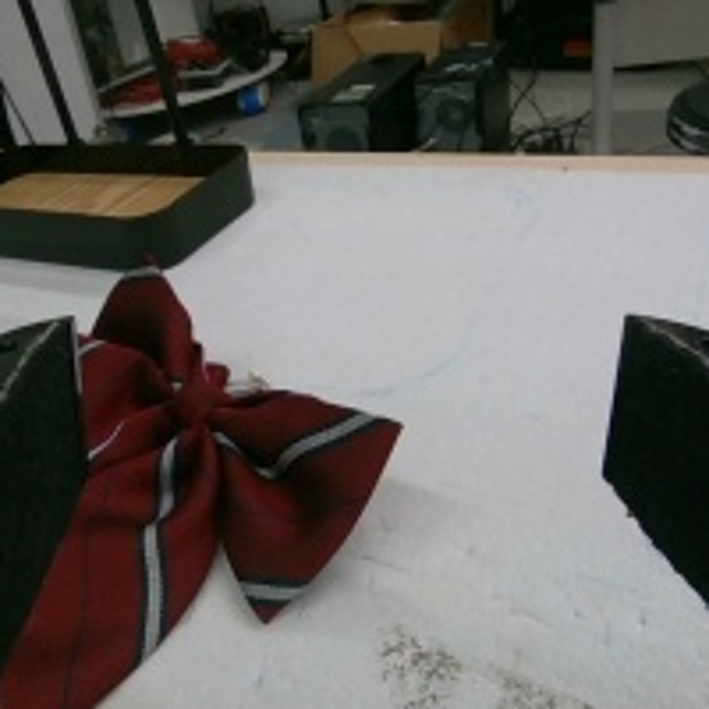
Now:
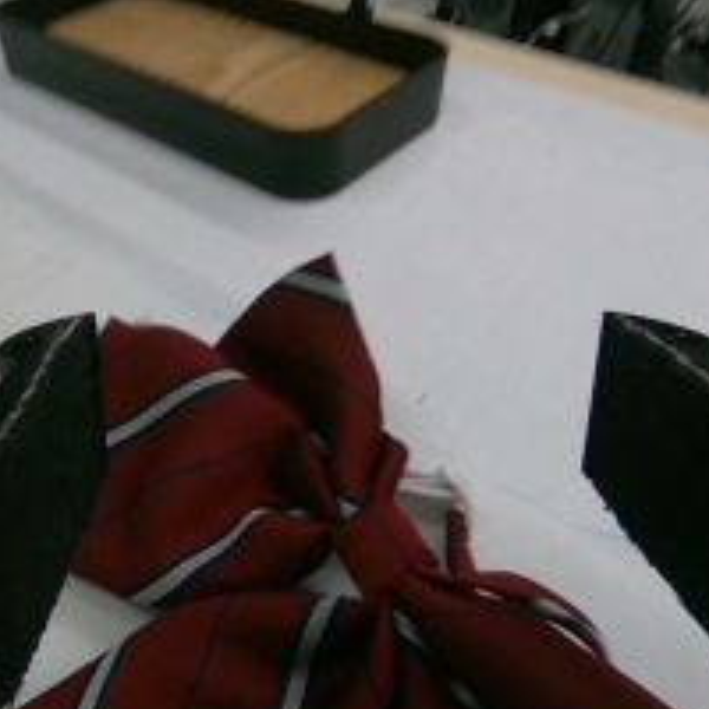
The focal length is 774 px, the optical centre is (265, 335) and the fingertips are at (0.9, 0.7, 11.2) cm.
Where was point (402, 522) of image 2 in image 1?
[210, 384]
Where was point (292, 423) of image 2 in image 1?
[139, 356]
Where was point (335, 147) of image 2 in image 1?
[171, 223]
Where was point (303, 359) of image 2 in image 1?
[142, 318]
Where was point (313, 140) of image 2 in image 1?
[153, 220]
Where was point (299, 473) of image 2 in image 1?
[148, 383]
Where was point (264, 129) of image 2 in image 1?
[117, 222]
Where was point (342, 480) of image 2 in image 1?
[172, 372]
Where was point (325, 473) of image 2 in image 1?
[162, 376]
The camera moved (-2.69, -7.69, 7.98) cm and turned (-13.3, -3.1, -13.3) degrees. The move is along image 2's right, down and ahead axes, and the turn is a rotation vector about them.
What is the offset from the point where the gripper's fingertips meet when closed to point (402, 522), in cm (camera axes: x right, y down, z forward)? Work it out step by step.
Match in image 1: (210, 384)
Lens distortion: small
With the camera's turn undone = (210, 384) rotated by (13.3, 3.1, 13.3) degrees = (262, 195)
Shift in y = 195 - 522 = -327 px
Pixels from centre = 195 - 335 = -140 px
Depth = (focal length × move down - pixels from centre × move ahead) / shift = (774 × (-7.69) - (-140) × 7.98) / (-327) = (-5952.06 - (-1117.2)) / (-327) = -4834.86 / (-327) = 14.8 cm
Right of the camera = (x - centre x) × depth / focal length = (402 - 265) × 14.8 / 774 = 2.6 cm
Down from the camera = (y - centre y) × depth / focal length = (522 - 335) × 14.8 / 774 = 3.6 cm
From the fingertips = (right, down, depth) - fingertips = (2.6, 3.6, 14.8) - (0.9, 0.7, 11.2) = (1.7, 2.9, 3.6) cm
If I closed now, would that point be between the fingertips? no
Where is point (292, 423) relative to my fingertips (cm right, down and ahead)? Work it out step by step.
Match in image 1: (139, 356)
Lens distortion: small
With the camera's turn undone = (139, 356) rotated by (13.3, 3.1, 13.3) degrees = (198, 151)
Shift in y = 151 - 423 = -272 px
Pixels from centre = 151 - 335 = -184 px
Depth = (focal length × move down - pixels from centre × move ahead) / shift = (774 × (-7.69) - (-184) × 7.98) / (-272) = (-5952.06 - (-1468.32)) / (-272) = -4483.74 / (-272) = 16.5 cm
Right of the camera = (x - centre x) × depth / focal length = (292 - 265) × 16.5 / 774 = 0.6 cm
Down from the camera = (y - centre y) × depth / focal length = (423 - 335) × 16.5 / 774 = 1.9 cm
From the fingertips = (right, down, depth) - fingertips = (0.6, 1.9, 16.5) - (0.9, 0.7, 11.2) = (-0.3, 1.2, 5.3) cm
If I closed now, would that point be between the fingertips? no
